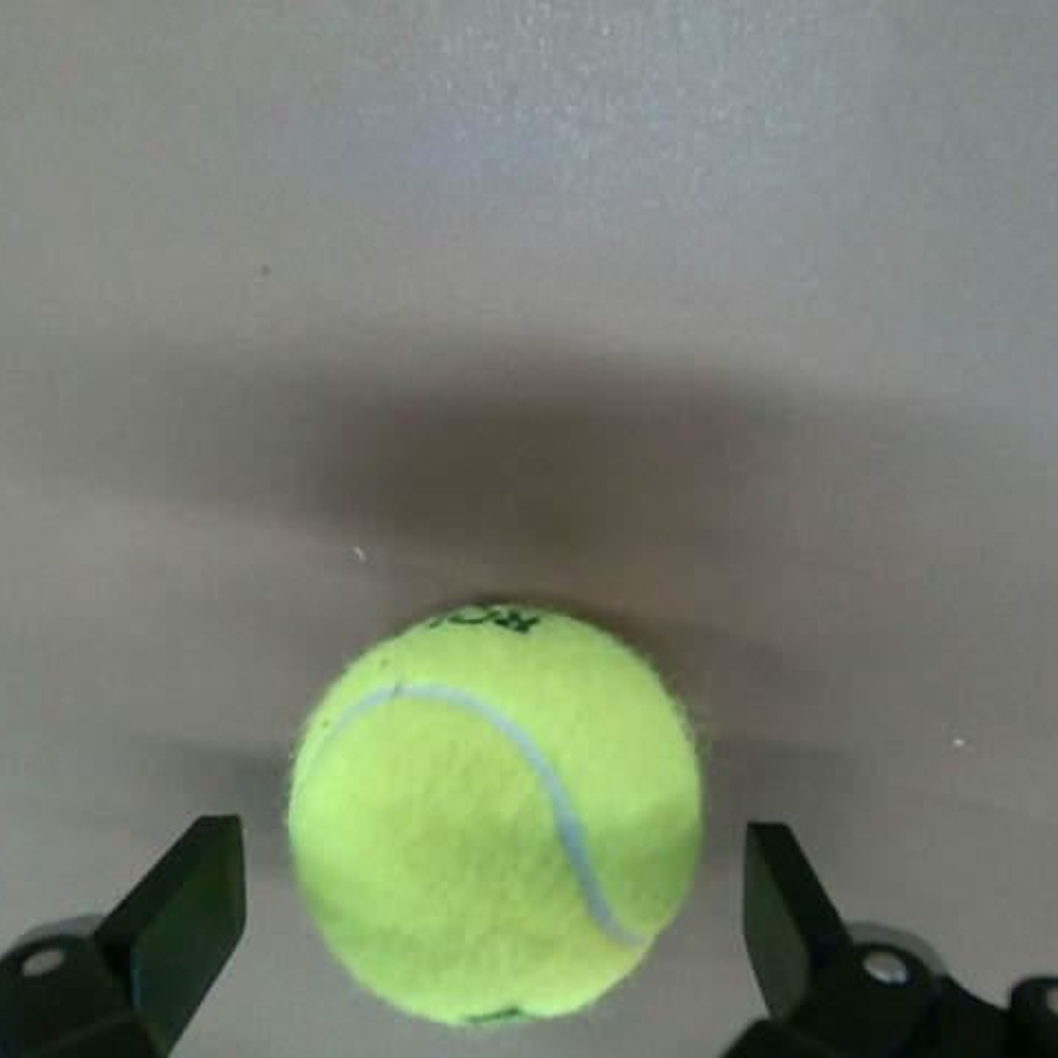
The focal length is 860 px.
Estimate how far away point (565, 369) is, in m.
0.152
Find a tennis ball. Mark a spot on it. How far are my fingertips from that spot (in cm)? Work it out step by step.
Where the fingertips would meet: at (502, 843), depth ~ 16.4 cm
Tennis ball: at (497, 787), depth ~ 12.4 cm
Forward = object depth - fingertip depth = 12.4 - 16.4 = -4.0 cm
Right of the fingertips ~ 0.2 cm
Down from the fingertips ~ -2.2 cm
Distance = sqrt(forward**2 + right**2 + down**2) = sqrt((-4.0)**2 + 0.2**2 + (-2.2)**2) = 4.6 cm
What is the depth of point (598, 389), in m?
0.153
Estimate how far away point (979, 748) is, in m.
0.172
